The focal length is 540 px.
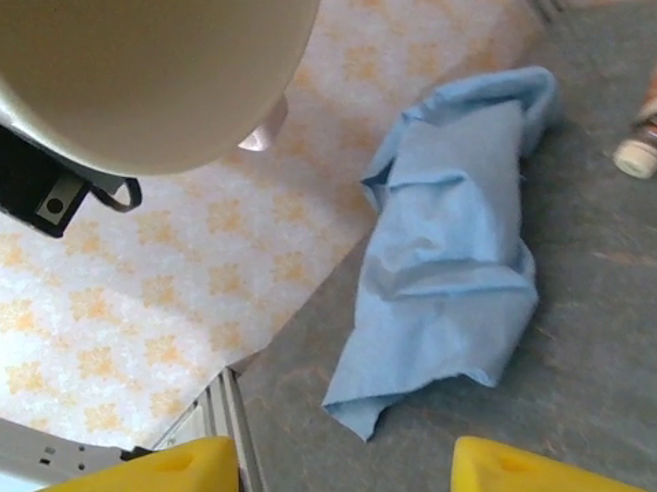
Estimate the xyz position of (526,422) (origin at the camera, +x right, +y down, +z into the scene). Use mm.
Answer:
(147, 132, 391)

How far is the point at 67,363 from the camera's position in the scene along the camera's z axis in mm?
767

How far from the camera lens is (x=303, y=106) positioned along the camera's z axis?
29.29 inches

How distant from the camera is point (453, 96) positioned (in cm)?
61.2

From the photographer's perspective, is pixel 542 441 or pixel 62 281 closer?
pixel 542 441

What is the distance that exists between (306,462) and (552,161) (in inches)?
16.05

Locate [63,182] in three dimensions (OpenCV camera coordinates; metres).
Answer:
(-0.105, -0.025, 0.214)

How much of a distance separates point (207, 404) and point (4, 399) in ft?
0.919

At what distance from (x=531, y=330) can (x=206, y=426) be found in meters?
0.501

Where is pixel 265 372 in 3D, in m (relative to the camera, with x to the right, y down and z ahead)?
(-0.086, 0.173, 0.734)

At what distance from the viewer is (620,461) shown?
1.065 ft

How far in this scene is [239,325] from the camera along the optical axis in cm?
82.0

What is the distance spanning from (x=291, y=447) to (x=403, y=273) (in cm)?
23.5

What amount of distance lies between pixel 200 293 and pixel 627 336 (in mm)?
577

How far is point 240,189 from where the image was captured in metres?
0.757

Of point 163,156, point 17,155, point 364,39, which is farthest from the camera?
point 364,39

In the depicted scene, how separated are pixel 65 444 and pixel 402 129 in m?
0.547

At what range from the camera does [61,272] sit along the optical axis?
2.374 feet

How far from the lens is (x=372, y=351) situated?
498 millimetres

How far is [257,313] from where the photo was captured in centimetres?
82.3

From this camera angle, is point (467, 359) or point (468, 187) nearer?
point (467, 359)

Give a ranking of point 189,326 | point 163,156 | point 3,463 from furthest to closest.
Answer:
point 189,326 > point 3,463 > point 163,156

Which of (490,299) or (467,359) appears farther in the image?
(490,299)
